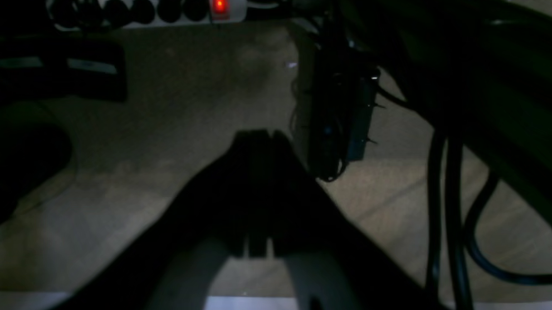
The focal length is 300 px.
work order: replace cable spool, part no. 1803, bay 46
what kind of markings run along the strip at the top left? it has a row of dark round shapes along it.
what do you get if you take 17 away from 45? 28
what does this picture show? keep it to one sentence a dim, dark view of a brownish surface with black cables, a strip with a glowing red light at the top, and a dark gripper-like shape in the middle.
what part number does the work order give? part no. 1803
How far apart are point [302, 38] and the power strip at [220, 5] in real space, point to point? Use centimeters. 18.7 cm.
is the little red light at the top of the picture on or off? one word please on
